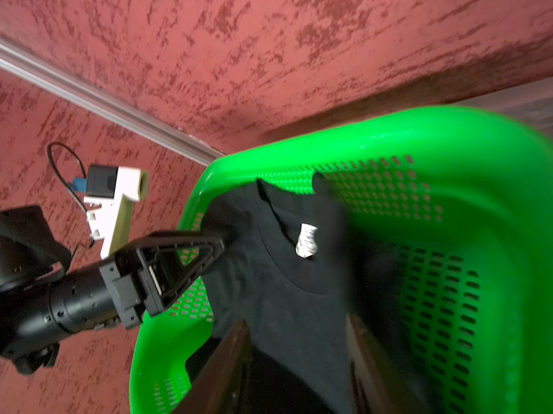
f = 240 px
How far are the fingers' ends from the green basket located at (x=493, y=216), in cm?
11.0
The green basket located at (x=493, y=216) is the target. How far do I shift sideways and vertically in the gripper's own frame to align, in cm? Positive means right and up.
9.8, 2.5
